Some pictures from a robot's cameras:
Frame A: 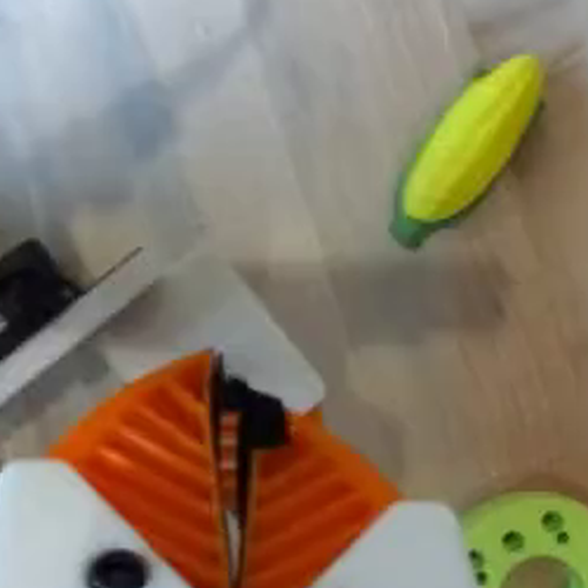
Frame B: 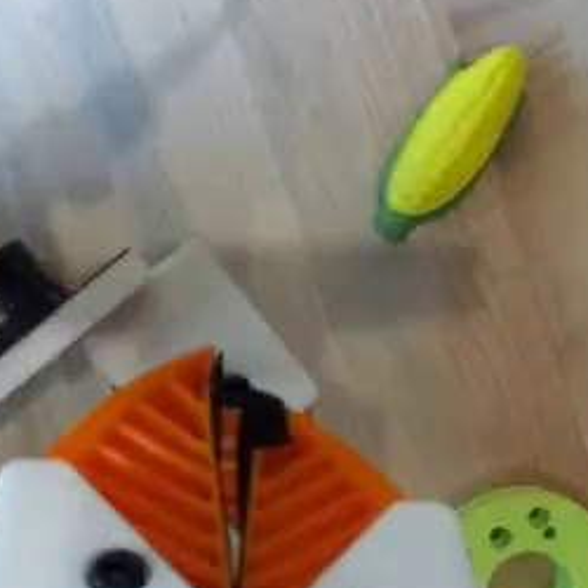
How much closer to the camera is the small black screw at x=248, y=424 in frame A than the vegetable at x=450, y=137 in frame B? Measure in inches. 6.6
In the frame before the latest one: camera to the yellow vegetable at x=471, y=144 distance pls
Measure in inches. 13.8
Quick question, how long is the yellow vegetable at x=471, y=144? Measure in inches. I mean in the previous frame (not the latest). 3.7
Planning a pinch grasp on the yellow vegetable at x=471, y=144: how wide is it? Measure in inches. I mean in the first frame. 1.3
